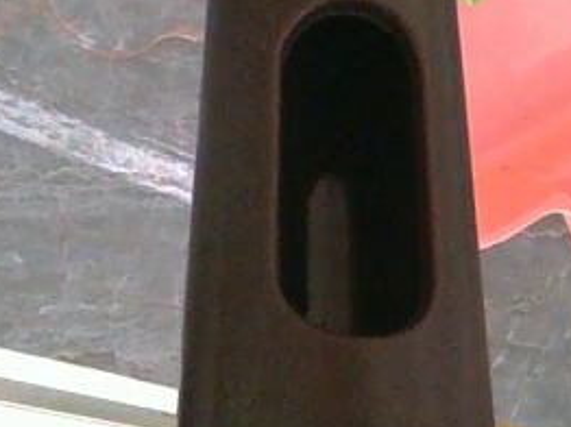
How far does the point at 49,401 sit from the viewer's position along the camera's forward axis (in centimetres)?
27.3

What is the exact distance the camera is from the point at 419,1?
0.073 meters

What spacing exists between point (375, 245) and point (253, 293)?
1.3cm

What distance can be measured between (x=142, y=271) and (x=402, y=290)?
198 millimetres

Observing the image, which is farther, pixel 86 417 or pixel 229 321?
pixel 86 417

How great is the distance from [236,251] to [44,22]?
0.541 ft

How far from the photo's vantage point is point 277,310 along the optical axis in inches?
2.49

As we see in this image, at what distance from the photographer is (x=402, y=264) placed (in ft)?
0.226

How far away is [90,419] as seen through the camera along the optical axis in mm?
282

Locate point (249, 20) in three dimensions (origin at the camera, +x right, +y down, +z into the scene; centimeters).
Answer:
(-0.3, -1.7, 7.3)

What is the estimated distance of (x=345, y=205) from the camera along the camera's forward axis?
0.073 meters

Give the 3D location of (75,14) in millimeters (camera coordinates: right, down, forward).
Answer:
(-52, -50, 214)

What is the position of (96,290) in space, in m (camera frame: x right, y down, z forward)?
(-0.055, 0.022, 0.258)

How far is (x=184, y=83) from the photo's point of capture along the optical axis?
233mm

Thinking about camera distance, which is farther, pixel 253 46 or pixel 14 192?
pixel 14 192

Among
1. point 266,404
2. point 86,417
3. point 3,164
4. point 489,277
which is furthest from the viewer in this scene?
point 489,277

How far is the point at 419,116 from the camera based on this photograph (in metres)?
0.071

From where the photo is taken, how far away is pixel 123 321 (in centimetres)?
26.7

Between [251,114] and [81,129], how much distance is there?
0.170m

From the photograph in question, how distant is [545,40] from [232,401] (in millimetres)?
223

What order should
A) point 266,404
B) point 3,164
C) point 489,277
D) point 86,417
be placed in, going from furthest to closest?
point 489,277 > point 86,417 > point 3,164 > point 266,404

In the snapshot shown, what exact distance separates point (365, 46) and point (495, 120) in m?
0.197
